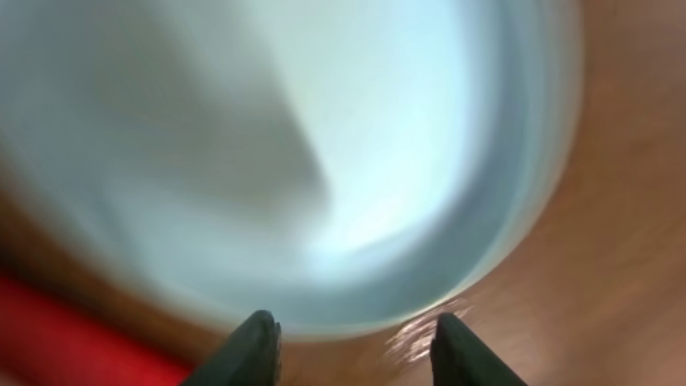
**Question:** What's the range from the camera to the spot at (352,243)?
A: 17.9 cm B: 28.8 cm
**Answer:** A

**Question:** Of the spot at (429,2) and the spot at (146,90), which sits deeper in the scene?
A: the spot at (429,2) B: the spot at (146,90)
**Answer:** B

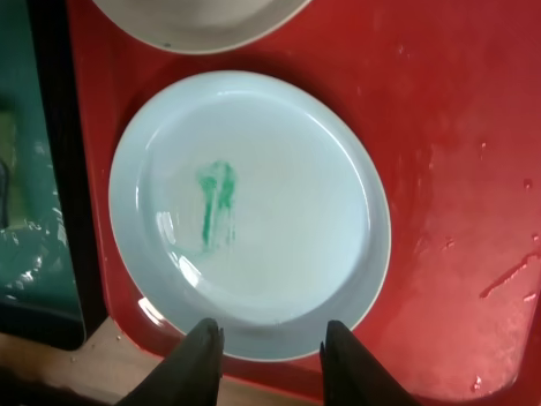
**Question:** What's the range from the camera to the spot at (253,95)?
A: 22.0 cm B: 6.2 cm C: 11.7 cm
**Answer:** A

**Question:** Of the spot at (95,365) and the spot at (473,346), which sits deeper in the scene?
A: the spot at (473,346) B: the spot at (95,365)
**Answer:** B

